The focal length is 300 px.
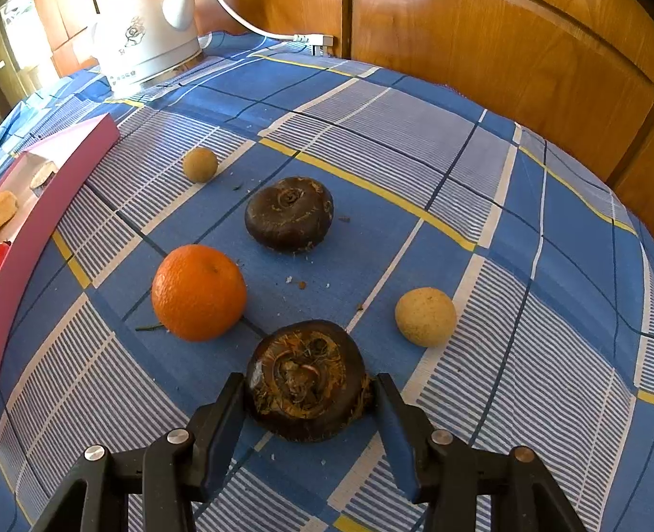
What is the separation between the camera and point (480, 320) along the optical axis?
133mm

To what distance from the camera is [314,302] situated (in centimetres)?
13.7

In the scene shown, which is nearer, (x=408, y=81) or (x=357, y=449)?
(x=357, y=449)

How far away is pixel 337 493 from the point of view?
9.1cm

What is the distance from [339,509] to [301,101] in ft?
0.94

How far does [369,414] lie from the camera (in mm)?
110

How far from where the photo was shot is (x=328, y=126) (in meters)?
0.21

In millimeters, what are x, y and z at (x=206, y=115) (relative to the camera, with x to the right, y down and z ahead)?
(-104, -138, 223)

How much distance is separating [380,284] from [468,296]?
1.87 inches

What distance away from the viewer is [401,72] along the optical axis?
0.32m

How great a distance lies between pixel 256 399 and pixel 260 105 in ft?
0.78

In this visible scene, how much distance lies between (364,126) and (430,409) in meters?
0.20

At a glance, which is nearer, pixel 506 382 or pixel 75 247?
pixel 506 382

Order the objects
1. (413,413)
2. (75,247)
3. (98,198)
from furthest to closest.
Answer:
(98,198)
(75,247)
(413,413)

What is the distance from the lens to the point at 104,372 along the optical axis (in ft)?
0.36

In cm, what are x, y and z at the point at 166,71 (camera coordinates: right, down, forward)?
(-20.7, -27.3, 29.0)

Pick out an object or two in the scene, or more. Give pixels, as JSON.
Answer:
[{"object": "dark brown water chestnut", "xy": [306, 398]}]

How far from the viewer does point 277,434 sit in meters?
0.10
